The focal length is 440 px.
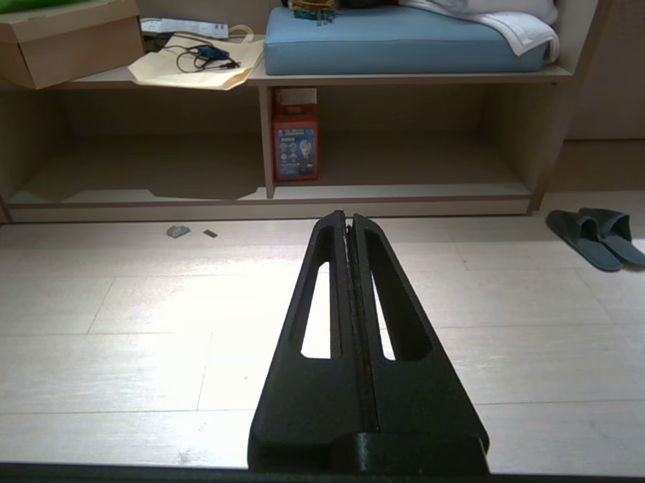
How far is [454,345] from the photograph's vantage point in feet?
3.137

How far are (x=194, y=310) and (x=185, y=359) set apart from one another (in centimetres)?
14.4

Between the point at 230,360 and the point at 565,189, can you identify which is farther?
the point at 565,189

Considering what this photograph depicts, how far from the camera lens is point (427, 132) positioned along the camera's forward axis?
1.660 metres

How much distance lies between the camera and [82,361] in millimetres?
905

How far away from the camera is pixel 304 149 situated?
132.3 centimetres

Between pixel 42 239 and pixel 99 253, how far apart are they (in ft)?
0.671

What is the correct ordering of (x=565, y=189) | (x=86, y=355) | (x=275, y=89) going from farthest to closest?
(x=565, y=189) > (x=275, y=89) > (x=86, y=355)

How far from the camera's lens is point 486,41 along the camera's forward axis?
109.2 centimetres

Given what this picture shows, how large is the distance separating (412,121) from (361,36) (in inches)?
25.66

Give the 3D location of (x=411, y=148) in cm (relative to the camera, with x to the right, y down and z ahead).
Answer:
(31.4, -33.1, 156.1)

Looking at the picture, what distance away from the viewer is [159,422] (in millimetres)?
799

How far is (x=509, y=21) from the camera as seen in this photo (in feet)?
3.637

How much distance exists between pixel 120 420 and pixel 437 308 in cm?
71.5

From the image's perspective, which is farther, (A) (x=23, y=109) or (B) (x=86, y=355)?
(A) (x=23, y=109)

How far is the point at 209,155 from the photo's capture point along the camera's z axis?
1.497 m

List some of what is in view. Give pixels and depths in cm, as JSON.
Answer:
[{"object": "shoe shelf", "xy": [401, 191], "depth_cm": 133.7}]

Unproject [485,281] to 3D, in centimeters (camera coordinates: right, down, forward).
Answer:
(41.5, 10.1, 112.7)
